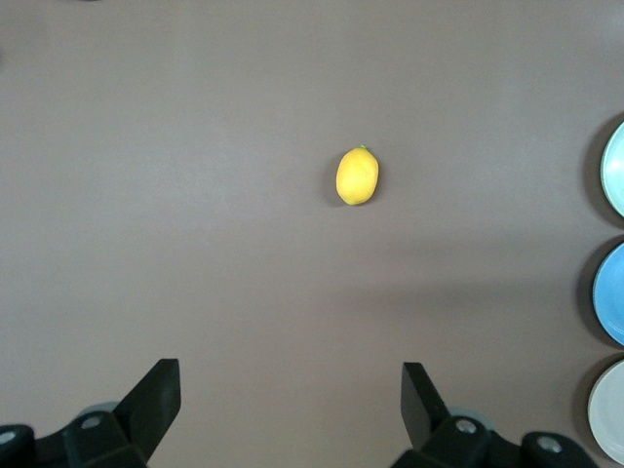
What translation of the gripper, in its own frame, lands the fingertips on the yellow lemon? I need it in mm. right by 74 mm / up by 128 mm / forward by 411 mm
